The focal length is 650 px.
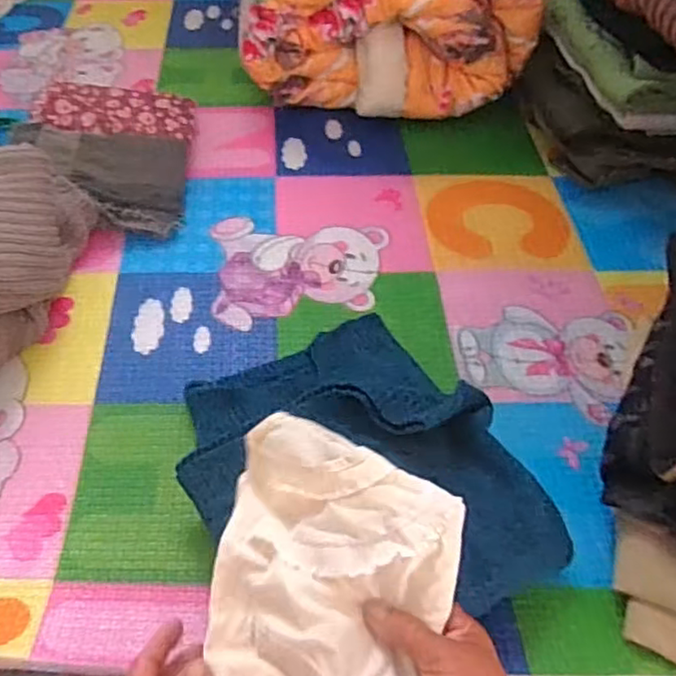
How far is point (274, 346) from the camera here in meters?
0.76

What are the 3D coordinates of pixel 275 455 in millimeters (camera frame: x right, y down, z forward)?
(-49, 86, 493)

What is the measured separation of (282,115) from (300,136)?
73 mm

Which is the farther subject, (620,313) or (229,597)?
(620,313)

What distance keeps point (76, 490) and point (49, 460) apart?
49mm

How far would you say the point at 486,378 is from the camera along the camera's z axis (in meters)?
0.76

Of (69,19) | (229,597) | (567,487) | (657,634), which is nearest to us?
(229,597)

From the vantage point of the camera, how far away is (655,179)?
93.5 centimetres

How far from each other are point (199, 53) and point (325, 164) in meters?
0.42

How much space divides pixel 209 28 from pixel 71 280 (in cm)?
68.3

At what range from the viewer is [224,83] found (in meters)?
1.12

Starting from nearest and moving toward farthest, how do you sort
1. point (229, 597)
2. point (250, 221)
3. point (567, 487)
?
point (229, 597)
point (567, 487)
point (250, 221)

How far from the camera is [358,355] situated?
2.318 feet

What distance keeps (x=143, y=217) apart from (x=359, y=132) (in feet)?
1.28

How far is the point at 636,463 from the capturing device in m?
0.62

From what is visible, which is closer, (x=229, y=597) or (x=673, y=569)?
(x=229, y=597)

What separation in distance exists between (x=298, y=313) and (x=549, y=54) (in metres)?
0.59

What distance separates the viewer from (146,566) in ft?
1.95

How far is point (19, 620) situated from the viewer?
21.00 inches

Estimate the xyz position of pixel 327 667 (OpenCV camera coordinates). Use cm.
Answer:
(-0.9, 20.7, 43.3)

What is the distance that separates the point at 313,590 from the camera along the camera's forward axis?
0.45 metres

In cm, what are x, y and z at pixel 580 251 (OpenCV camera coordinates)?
(31.6, -11.8, 88.9)

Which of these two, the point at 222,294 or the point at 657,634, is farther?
the point at 222,294
